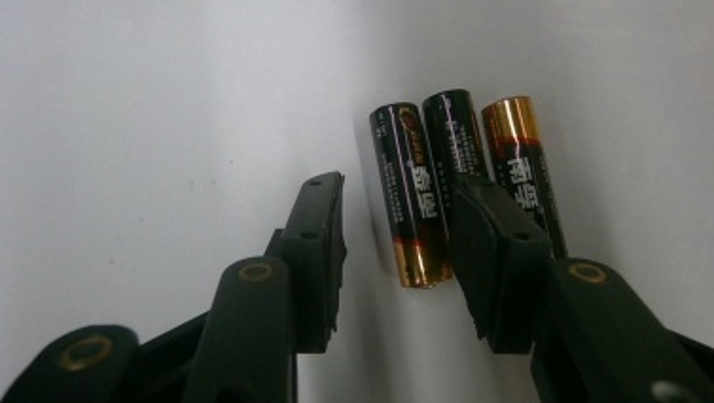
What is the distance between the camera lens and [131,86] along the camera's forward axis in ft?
0.399

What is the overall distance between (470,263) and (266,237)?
2.39 inches

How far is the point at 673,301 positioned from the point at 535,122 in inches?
2.74

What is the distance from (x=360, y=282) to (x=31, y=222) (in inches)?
3.72

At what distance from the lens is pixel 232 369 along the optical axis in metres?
0.051

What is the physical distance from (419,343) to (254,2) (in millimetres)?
113

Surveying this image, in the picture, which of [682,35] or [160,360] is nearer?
[160,360]

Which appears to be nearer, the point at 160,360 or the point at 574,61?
the point at 160,360

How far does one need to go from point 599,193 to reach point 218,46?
4.88 inches

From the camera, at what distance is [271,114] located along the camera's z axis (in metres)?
0.122

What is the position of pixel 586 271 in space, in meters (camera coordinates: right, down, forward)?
(0.039, 0.012, 0.068)

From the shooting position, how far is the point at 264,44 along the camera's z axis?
124mm

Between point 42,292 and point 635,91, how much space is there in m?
0.186

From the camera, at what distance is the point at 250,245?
118 millimetres

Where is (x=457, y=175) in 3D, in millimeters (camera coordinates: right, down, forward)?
(27, -7, 109)

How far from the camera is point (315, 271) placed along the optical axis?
0.072 m

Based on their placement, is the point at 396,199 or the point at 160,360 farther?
the point at 396,199

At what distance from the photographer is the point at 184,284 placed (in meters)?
0.117

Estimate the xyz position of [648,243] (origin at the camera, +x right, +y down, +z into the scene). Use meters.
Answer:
(0.089, 0.013, 0.123)

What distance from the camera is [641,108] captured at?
0.417 feet

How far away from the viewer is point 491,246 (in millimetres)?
73
